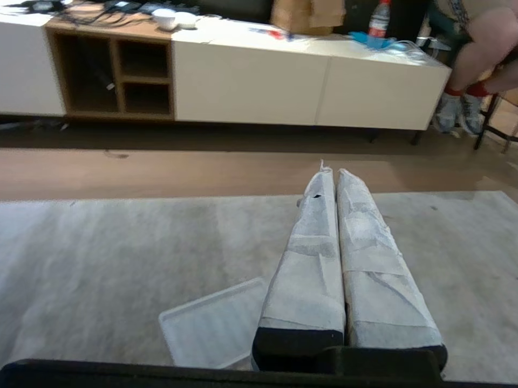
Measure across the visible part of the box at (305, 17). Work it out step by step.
Physical span ≈ 32.3 cm
Endpoints: (271, 17), (343, 17)
Span in pixels = 343 - 271 = 72 px
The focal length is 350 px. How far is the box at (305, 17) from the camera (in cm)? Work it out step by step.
Distance = focal length × physical span / span in pixels = 350 × 32.3 / 72 = 157.0 cm
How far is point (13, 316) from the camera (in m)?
0.76
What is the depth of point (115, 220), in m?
1.03
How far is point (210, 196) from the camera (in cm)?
119.8
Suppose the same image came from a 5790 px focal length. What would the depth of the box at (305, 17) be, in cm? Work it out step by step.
Distance = focal length × physical span / span in pixels = 5790 × 32.3 / 72 = 2597.5 cm
